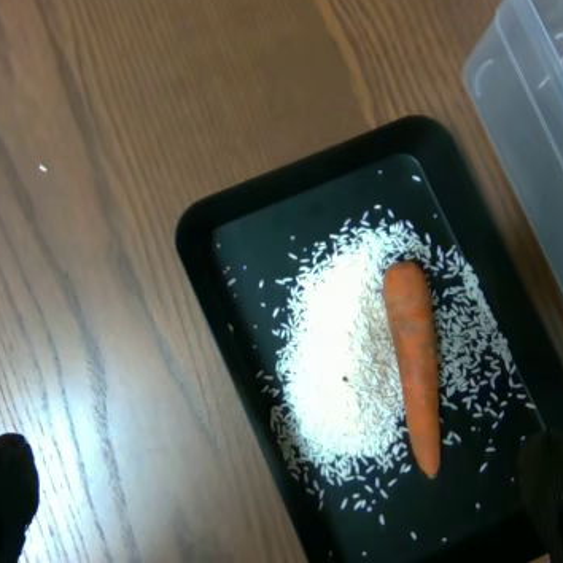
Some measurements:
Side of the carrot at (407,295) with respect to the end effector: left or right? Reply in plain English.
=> To bring the tool in line with the carrot at (407,295), nudge it right.
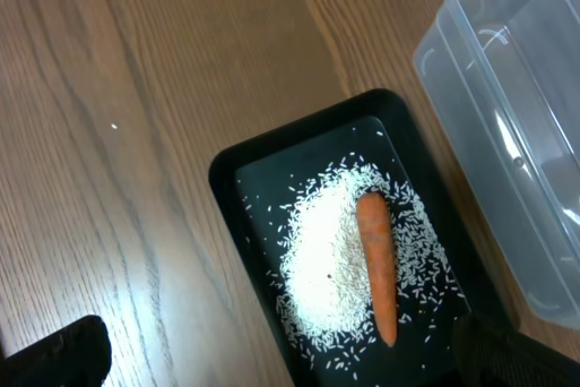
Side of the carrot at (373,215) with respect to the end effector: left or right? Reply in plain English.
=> To bring the tool in line with the carrot at (373,215), nudge it right.
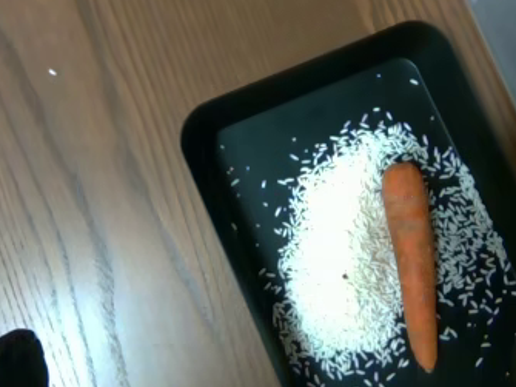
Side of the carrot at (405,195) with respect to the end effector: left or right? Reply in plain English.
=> To bring the tool in line with the carrot at (405,195), nudge it right.
